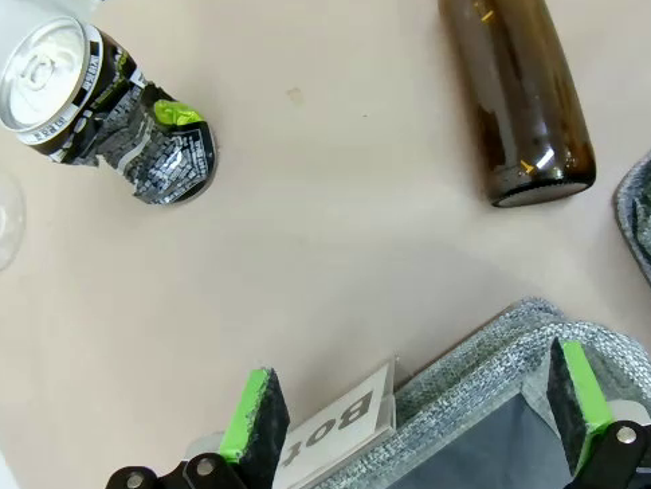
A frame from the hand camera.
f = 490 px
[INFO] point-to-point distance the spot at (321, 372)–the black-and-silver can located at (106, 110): 0.169 m
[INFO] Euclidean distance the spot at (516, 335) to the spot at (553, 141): 0.084 m
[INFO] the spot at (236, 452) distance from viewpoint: 0.102 m
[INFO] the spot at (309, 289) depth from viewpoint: 0.261 m
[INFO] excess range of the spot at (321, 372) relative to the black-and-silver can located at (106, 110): 0.067 m
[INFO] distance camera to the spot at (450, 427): 0.165 m
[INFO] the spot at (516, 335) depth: 0.199 m
